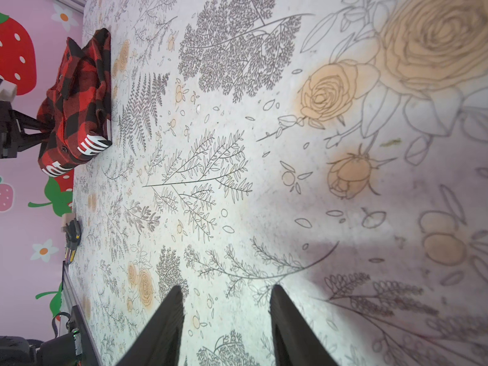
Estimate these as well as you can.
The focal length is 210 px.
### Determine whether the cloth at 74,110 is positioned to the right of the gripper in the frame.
nope

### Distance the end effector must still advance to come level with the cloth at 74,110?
About 31.7 centimetres along the axis.

